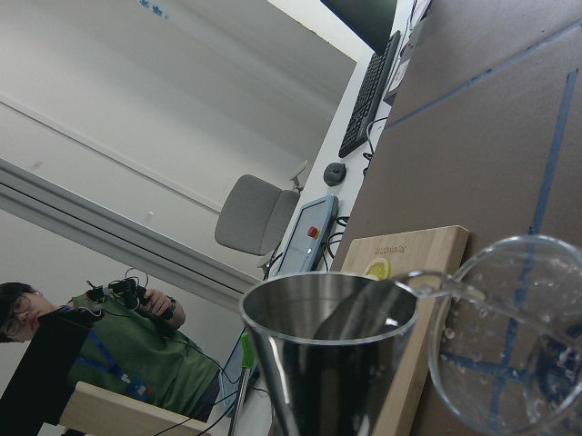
Operator: Compared to the surface at (386, 69), how much farther from the lens is the surface at (251, 173)? Use meters. Digits only.
Robot: 1.5
Operator: Estimate the camera's range to the surface at (128, 44). Use meters. Digits only.
Robot: 2.6
Operator: distance from camera to the surface at (335, 132)? Use meters. Digits only.
Robot: 1.5
